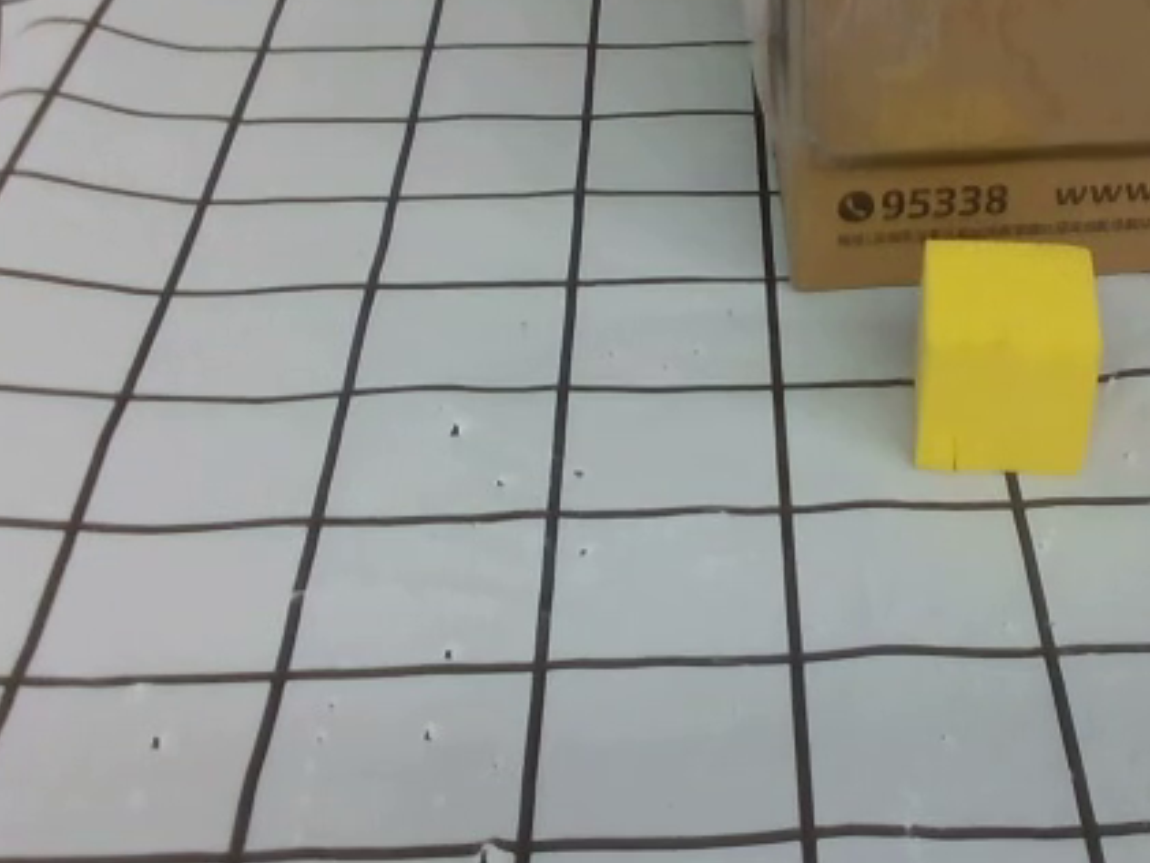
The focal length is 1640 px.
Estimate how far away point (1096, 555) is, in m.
0.338
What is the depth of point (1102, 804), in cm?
29.2
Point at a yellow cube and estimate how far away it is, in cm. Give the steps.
Location: (1009, 359)
Edge pixels: (1004, 471), (1014, 245)
Span in the image = sqrt((1014 - 1004)^2 + (471 - 245)^2) = 226 px
Physical span ≈ 4.9 cm
Distance = focal length * physical span / span in the image = 1640 * 4.9 / 226 = 35.6 cm
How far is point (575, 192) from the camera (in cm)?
44.3
